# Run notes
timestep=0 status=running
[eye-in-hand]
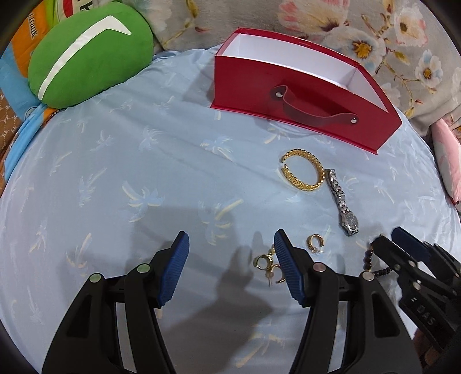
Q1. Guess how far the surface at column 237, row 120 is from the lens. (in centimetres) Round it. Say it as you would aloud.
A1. twenty-five centimetres

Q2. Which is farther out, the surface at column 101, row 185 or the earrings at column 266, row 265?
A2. the surface at column 101, row 185

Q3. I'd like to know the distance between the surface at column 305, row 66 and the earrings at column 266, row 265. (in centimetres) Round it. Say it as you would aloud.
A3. forty-seven centimetres

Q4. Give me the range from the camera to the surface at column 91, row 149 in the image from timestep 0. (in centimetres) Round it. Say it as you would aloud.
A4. nineteen centimetres

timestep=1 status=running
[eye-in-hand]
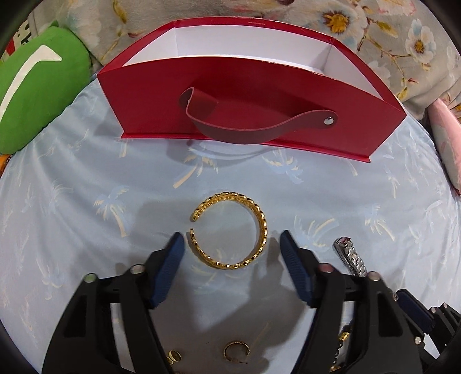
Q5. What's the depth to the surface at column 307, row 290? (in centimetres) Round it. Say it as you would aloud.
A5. seven centimetres

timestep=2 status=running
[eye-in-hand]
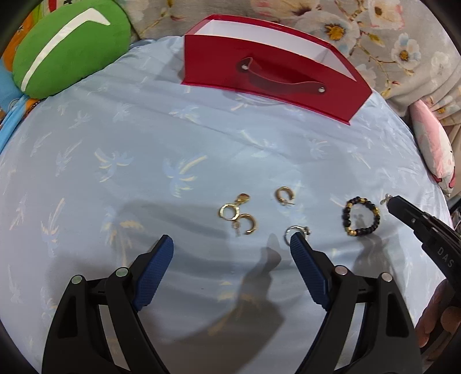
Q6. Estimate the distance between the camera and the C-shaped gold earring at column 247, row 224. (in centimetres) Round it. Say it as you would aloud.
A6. fourteen centimetres

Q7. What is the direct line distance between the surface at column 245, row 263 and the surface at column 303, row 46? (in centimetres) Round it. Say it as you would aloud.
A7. fifty-two centimetres

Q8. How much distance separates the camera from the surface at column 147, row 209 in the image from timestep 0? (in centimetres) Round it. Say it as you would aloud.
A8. sixteen centimetres

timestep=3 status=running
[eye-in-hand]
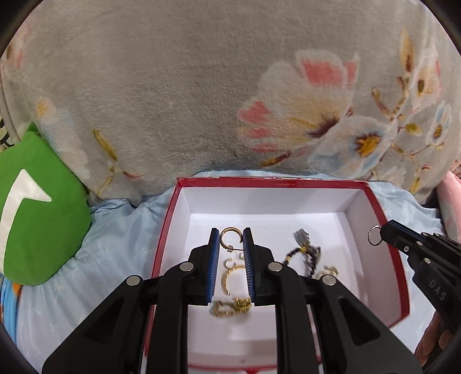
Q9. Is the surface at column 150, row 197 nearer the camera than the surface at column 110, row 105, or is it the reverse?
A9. the surface at column 110, row 105

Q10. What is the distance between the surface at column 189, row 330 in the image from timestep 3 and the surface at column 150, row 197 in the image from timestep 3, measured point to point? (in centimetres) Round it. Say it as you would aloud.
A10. twenty-six centimetres

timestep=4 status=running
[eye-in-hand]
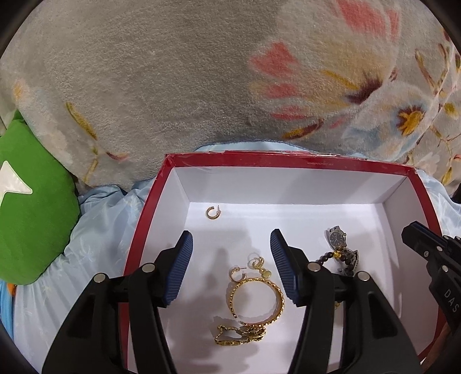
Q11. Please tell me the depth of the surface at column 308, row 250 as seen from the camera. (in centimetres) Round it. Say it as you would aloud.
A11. nineteen centimetres

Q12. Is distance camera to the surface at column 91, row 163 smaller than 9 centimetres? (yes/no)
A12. no

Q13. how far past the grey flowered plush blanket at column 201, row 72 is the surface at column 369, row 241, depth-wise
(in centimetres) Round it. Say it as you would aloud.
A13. four centimetres

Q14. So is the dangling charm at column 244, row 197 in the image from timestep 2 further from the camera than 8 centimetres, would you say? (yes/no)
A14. yes

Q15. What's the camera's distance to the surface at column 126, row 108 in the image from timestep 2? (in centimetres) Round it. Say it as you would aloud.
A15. twenty centimetres

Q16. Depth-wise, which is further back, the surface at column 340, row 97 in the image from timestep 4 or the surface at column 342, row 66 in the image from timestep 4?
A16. the surface at column 340, row 97 in the image from timestep 4

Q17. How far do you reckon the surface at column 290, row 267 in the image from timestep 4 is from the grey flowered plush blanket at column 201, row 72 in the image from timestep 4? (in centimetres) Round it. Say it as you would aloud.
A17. eighteen centimetres

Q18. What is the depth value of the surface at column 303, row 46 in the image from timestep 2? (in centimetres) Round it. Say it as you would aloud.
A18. thirty-three centimetres

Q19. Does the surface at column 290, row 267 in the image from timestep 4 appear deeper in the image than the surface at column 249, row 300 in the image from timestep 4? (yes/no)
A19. no

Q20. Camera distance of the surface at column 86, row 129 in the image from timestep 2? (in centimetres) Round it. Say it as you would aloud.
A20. seventeen centimetres

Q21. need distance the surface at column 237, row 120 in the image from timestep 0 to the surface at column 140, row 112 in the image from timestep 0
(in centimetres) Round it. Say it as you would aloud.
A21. sixteen centimetres

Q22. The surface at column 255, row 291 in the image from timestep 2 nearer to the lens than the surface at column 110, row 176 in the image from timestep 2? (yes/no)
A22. yes

